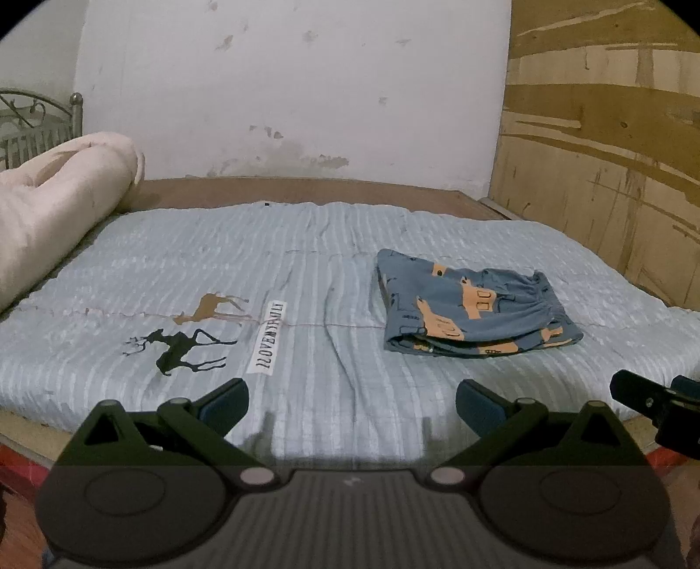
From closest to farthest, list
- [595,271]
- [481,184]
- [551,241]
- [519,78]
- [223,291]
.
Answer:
[223,291] → [595,271] → [551,241] → [519,78] → [481,184]

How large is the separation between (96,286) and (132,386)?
0.267 m

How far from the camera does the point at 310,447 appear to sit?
0.191m

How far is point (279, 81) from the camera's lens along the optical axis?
3.856ft

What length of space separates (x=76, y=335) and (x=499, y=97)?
5.828 ft

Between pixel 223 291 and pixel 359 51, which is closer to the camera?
pixel 223 291

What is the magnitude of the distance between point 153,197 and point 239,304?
1.003 metres

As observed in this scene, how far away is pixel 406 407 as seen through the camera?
22.5 cm

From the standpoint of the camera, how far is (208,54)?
1050mm

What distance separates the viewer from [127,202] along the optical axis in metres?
0.769

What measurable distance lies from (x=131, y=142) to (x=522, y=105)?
152.2 cm

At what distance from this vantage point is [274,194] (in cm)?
106.2

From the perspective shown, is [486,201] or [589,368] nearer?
[589,368]

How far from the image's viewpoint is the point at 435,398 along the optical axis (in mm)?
231

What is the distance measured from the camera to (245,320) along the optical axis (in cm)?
31.1

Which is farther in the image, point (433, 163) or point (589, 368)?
point (433, 163)

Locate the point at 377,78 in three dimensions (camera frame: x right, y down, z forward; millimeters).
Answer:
(101, -1019, 1206)

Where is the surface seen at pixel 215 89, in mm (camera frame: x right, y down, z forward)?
(-644, -987, 1151)

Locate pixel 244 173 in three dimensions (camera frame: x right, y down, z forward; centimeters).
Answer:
(-52.1, -61.8, 138.1)

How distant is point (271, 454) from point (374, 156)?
1.451 metres

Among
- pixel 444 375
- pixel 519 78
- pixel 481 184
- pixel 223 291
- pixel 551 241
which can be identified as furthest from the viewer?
pixel 481 184

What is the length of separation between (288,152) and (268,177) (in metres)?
0.147

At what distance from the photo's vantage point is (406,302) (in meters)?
0.302
